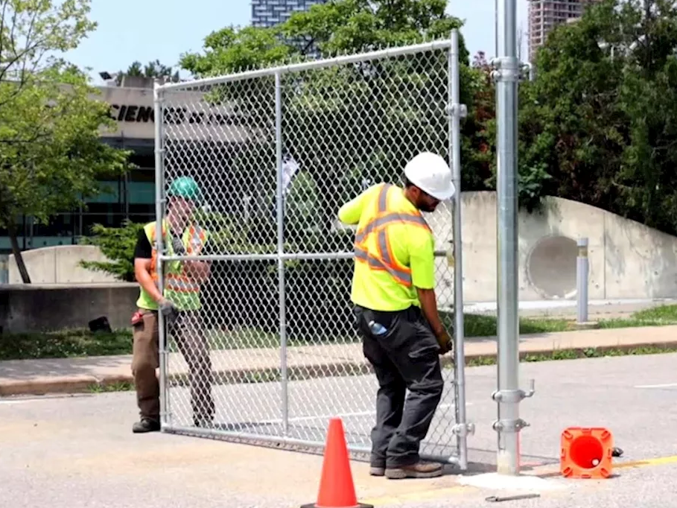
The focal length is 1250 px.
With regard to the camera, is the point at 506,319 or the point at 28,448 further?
the point at 28,448

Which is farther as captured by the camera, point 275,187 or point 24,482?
point 275,187

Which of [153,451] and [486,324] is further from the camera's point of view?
[486,324]

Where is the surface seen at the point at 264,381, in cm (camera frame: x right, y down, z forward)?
(-78, 135, 1332)

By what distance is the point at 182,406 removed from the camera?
11.1 m

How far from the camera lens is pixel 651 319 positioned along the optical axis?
21.7 m

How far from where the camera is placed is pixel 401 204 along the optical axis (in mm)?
7394

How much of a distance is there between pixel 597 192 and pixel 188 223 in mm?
20755

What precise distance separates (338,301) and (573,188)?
19407 millimetres

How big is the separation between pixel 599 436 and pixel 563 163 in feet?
72.2

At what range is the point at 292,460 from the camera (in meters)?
8.42

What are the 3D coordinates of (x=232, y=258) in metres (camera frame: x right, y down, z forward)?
(-0.75, 0.03, 8.90)

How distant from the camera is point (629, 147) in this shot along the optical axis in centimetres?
2746

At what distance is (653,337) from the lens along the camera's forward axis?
18.0 m

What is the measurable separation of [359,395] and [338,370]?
3.54 ft

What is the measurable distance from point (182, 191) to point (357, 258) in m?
2.12

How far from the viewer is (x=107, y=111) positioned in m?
26.6

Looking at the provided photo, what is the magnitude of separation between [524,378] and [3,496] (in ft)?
26.1

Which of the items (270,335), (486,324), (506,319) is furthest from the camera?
(486,324)

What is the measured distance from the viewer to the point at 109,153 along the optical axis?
86.1 feet

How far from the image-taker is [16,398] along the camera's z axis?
12516mm

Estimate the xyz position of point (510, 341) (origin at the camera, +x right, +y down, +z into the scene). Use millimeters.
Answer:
(987, 502, 7185)

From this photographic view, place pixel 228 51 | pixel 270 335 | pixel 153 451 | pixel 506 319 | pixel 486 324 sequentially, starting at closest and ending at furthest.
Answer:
pixel 506 319 → pixel 153 451 → pixel 270 335 → pixel 486 324 → pixel 228 51
